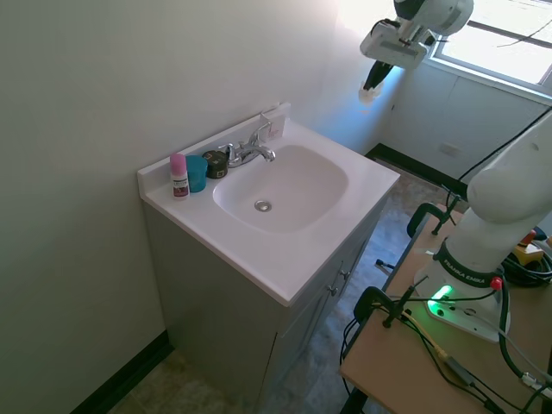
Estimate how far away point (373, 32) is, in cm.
84.4
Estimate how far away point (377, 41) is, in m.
0.852
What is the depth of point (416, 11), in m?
0.710
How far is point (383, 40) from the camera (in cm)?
85.9
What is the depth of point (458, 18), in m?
0.730
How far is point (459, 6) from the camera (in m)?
0.714
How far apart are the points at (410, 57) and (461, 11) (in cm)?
20.6
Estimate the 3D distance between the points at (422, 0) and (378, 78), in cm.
28.1
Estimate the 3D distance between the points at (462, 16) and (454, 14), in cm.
2.2
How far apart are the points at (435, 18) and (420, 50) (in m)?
0.196
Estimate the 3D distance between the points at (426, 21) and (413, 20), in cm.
2.8
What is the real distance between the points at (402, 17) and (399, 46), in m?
0.161
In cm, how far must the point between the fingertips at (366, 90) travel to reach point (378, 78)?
4.7
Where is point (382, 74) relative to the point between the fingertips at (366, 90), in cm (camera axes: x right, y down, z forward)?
3.2, -2.8, -4.5
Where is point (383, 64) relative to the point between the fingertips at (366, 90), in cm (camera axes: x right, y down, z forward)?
2.5, -4.6, -7.3
